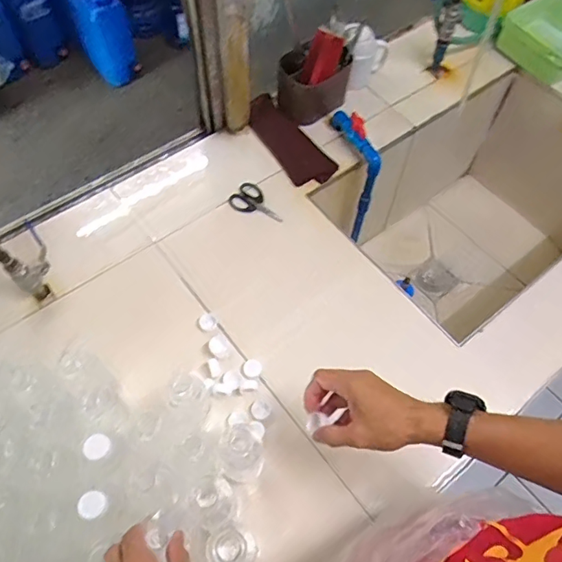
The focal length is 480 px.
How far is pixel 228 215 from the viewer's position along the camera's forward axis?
92.7cm

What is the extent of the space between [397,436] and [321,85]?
742 mm

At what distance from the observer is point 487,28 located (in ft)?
3.866

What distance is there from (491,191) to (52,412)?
4.400 feet

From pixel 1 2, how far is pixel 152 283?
2270 mm

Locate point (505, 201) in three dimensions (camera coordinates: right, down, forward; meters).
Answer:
(0.675, -0.238, 1.451)

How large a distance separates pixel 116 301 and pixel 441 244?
3.017 ft

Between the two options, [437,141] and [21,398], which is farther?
[437,141]

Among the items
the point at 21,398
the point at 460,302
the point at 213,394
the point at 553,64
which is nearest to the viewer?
the point at 21,398

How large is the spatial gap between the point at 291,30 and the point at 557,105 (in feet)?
2.258

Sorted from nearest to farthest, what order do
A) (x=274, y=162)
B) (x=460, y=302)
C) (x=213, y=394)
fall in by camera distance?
1. (x=213, y=394)
2. (x=274, y=162)
3. (x=460, y=302)

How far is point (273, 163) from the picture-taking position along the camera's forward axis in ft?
3.203

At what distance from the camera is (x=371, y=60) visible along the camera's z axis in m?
1.111

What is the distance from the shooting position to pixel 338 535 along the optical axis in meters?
0.688

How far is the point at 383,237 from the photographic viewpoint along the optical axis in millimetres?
1374

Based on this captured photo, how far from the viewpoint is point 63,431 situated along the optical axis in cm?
54.7

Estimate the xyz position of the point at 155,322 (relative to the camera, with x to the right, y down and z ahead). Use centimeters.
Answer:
(-21.1, 7.0, 81.3)

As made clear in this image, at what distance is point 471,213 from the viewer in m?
1.471

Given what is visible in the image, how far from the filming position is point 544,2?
1.158 metres

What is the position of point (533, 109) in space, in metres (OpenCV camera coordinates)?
(0.640, -0.436, 1.227)

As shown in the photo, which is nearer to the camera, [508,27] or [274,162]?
[274,162]

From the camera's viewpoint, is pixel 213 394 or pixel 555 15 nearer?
pixel 213 394

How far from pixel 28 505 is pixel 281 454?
0.331 meters
